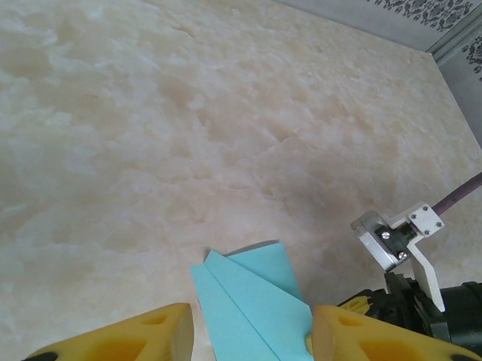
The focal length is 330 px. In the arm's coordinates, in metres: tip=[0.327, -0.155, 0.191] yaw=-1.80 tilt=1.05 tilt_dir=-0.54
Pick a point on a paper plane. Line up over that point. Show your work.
Paper plane: pixel (256, 307)
Spot straight below the gripper: (130, 357)
Offset right in the picture: about 0.097 m
Offset up in the picture: about 0.044 m
Picture right, in the arm's axes = (cos(yaw), sin(yaw)) = (cos(-1.80), sin(-1.80)) = (-0.227, -0.974)
Picture up, in the arm's axes = (-sin(yaw), cos(yaw)) = (0.974, -0.227)
Move = offset right * picture right + offset up * picture up = 0.097 * (-0.227, -0.974) + 0.044 * (0.974, -0.227) = (0.021, -0.104) m
Goal = tip + move = (0.327, -0.155) + (0.021, -0.104) = (0.348, -0.259) m
Distance to move = sqrt(0.021^2 + (-0.104)^2) = 0.106 m
Already lined up (within 0.02 m)? 0.106 >= 0.02, so no
